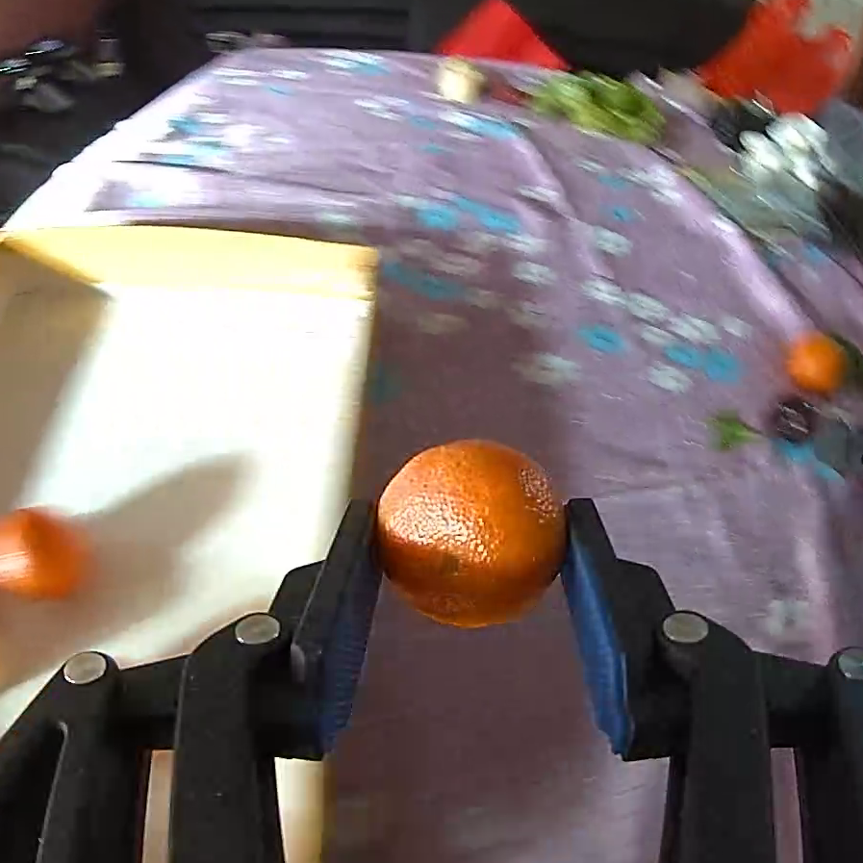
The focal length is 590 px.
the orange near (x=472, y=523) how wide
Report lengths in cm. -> 3.4 cm
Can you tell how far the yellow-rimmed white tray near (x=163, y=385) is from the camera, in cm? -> 25.1 cm
